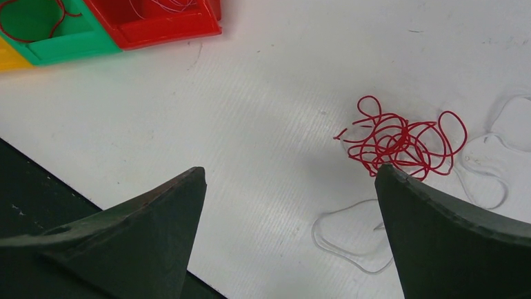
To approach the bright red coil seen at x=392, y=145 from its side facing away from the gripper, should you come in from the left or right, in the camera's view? right
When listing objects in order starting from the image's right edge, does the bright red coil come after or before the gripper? before
